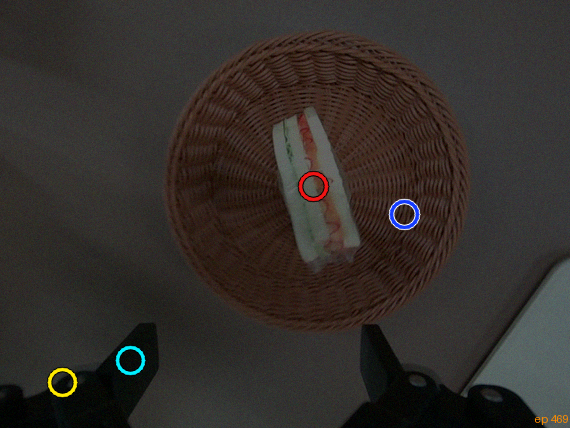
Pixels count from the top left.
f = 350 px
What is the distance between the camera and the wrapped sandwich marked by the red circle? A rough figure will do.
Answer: ~281 millimeters
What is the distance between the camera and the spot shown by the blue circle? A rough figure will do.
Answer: ~368 millimeters
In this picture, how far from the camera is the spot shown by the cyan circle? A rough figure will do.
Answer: ~122 millimeters
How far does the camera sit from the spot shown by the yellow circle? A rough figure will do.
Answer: ~102 millimeters
